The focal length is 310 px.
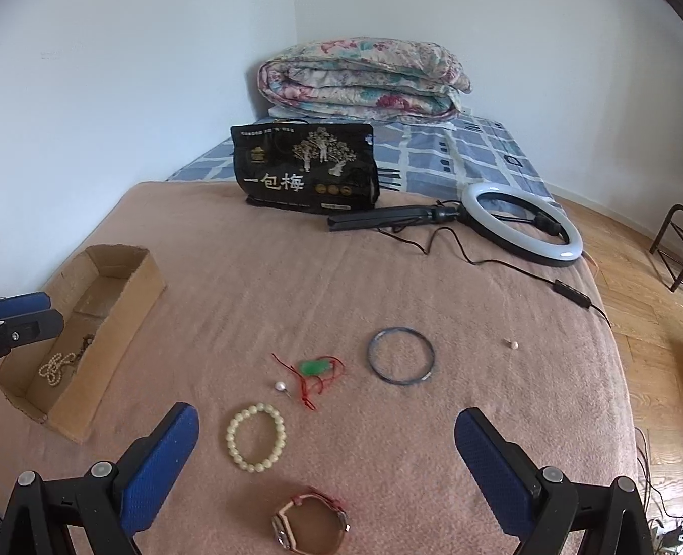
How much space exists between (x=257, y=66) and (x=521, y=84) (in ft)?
3.859

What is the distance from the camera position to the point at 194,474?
0.208 metres

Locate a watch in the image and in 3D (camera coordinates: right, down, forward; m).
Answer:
[312, 524], at (-0.021, 0.190, 0.184)

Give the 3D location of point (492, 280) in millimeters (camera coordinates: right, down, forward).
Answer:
(207, 0, 391)

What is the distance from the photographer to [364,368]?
11.59 inches

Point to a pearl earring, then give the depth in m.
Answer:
(280, 386), 0.274 m

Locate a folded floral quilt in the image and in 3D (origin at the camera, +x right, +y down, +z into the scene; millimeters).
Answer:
[361,79], at (79, -693, 920)

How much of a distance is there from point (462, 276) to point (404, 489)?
0.278 m

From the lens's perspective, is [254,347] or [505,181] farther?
[505,181]

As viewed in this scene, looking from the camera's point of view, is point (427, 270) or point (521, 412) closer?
point (521, 412)

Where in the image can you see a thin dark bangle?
[401,355]

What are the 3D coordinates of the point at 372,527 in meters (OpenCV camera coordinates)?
(0.028, 0.193, 0.183)

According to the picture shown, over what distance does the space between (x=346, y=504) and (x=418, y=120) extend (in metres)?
1.112

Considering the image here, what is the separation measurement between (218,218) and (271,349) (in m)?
0.297

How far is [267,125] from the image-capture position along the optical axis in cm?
43.4

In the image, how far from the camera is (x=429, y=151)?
784mm

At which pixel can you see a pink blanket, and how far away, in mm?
(422,469), 218 mm

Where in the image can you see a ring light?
(521, 225)

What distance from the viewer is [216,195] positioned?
0.566 m

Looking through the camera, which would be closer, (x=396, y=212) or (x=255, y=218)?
(x=396, y=212)

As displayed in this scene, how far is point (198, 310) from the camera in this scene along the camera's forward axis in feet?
1.149

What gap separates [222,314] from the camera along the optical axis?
0.347 metres

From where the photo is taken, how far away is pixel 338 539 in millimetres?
174
